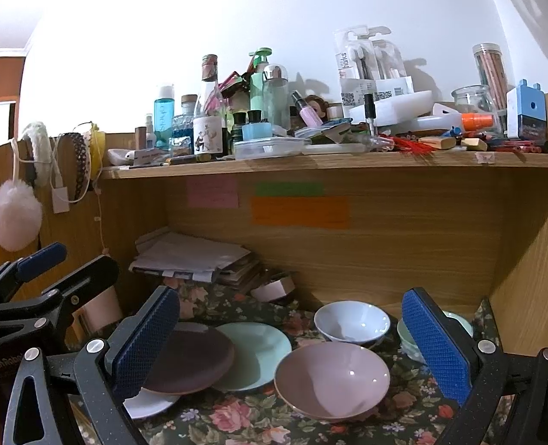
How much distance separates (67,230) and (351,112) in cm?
55.6

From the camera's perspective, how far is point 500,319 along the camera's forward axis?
31.9 centimetres

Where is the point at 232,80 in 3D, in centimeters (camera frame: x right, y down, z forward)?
(-8.3, -27.3, 45.7)

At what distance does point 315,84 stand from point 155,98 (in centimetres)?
32.7

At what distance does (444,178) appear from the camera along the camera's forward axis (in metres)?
0.405

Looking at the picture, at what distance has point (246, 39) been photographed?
49.3 cm

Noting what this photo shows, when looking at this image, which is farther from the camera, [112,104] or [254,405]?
[112,104]

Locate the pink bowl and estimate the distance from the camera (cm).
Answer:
(332, 378), 35.5 cm

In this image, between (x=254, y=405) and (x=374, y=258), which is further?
(x=374, y=258)

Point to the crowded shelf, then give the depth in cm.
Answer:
(340, 164), 26.6 cm

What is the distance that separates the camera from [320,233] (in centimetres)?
52.7

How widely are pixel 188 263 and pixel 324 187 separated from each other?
0.306 metres

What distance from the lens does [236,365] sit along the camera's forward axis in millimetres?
410

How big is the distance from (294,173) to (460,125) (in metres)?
0.332

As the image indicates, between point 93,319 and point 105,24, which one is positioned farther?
point 105,24

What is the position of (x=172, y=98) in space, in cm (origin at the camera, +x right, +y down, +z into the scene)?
(-21.4, -25.2, 47.6)

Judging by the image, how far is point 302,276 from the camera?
1.861 ft

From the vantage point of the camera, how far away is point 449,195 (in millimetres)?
408

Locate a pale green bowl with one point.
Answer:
(409, 340)

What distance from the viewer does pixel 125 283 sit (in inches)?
21.08

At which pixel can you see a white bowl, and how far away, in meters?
(353, 322), 0.502 meters
